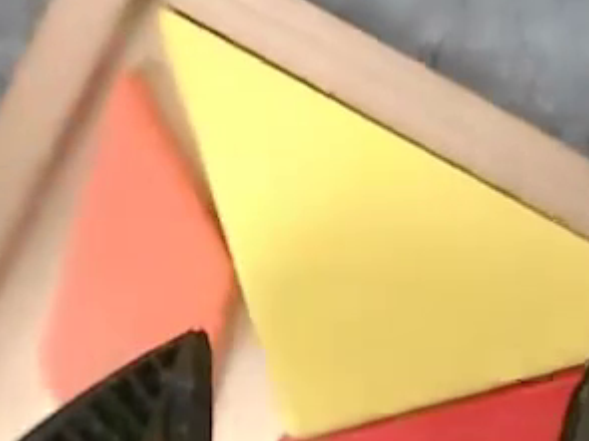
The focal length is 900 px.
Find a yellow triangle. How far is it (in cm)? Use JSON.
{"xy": [406, 290], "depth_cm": 13.8}
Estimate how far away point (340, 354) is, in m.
0.140
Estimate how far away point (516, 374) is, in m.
0.137
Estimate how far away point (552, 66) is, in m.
0.140
